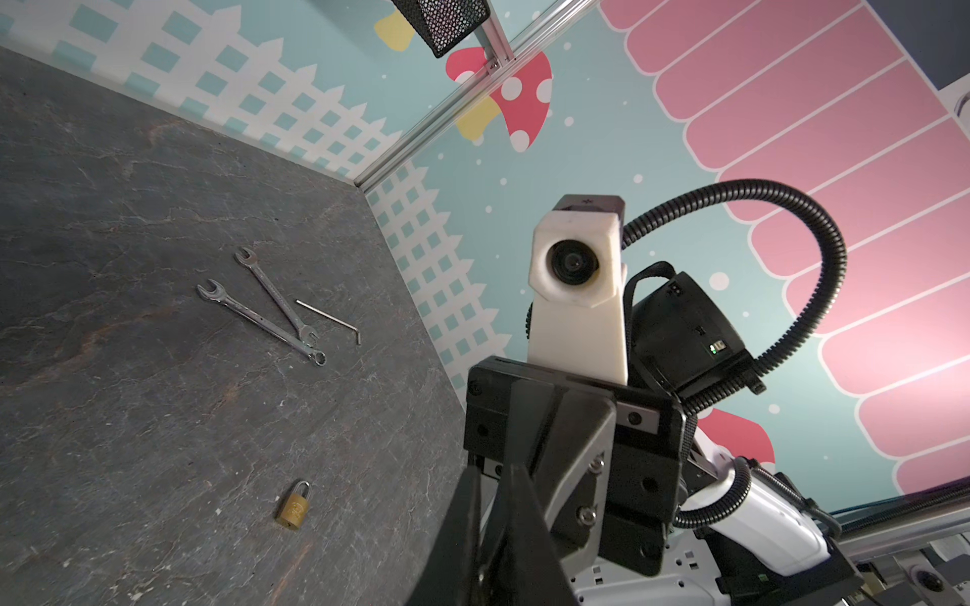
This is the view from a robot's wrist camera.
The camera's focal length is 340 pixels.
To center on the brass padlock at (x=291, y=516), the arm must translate left.
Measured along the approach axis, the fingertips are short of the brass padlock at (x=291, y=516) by 15.1 centimetres.
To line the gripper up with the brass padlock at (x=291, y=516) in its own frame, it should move 19.9 centimetres to the left and 25.3 centimetres down.
